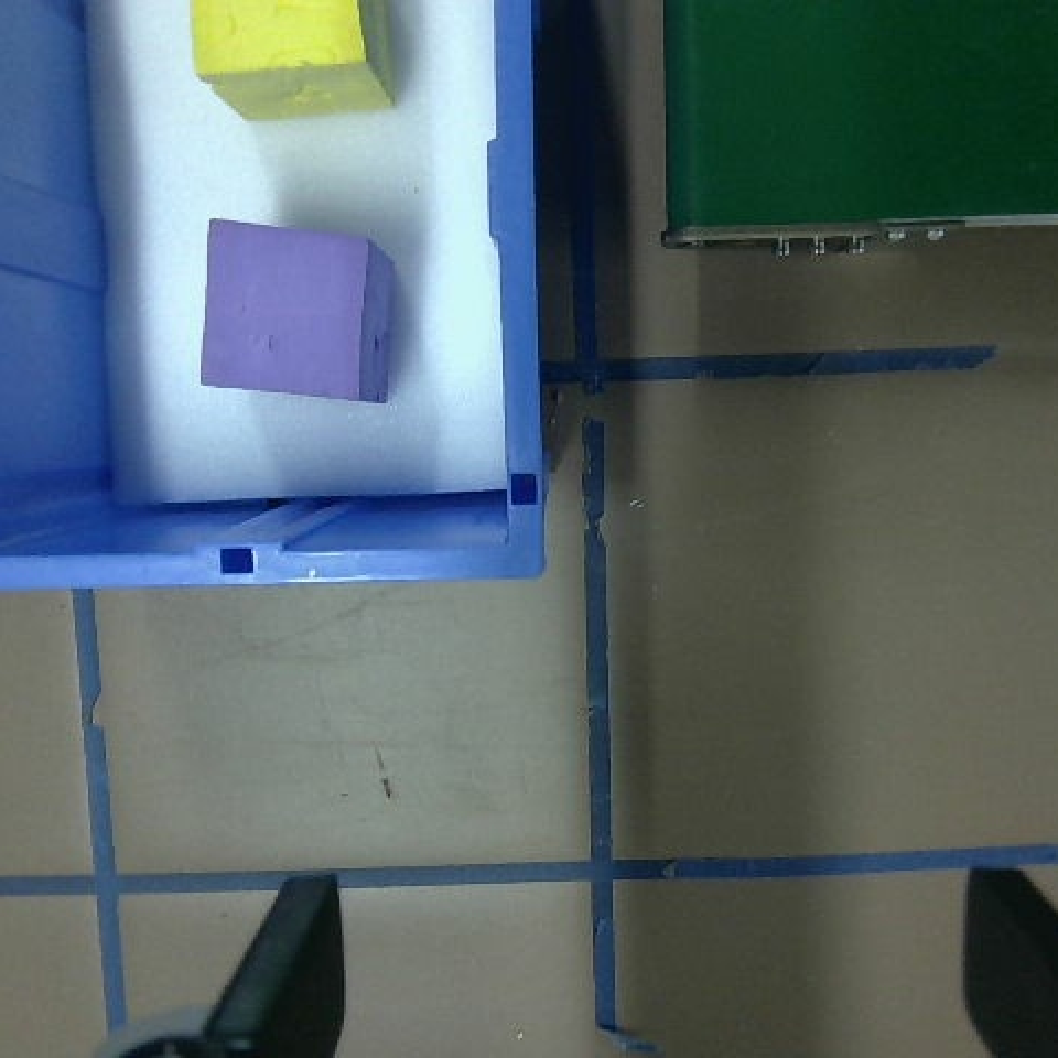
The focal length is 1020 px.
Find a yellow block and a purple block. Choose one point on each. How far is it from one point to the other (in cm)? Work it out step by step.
Yellow block: at (289, 56), depth ~ 36.5 cm
Purple block: at (294, 307), depth ~ 37.1 cm
Offset in the image plane ~ 8.9 cm
Depth offset = 37.1 - 36.5 = 0.6 cm
Total distance = sqrt(offset in the image plane**2 + depth offset**2) = sqrt(8.9**2 + 0.6**2) = 8.9 cm
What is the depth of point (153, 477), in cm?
43.2
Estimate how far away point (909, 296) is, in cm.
45.4
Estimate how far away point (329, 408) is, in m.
0.431
